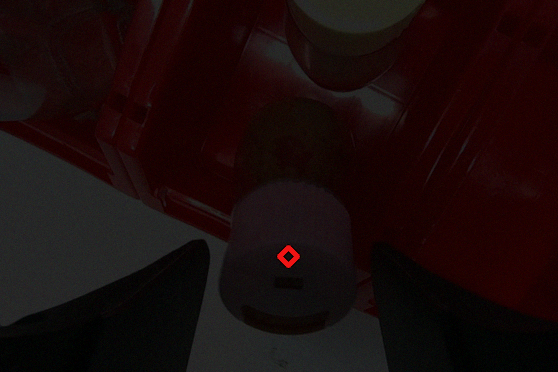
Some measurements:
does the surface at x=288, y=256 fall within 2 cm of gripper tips no
